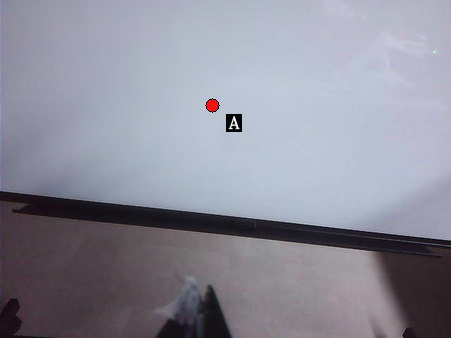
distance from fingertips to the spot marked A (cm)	32
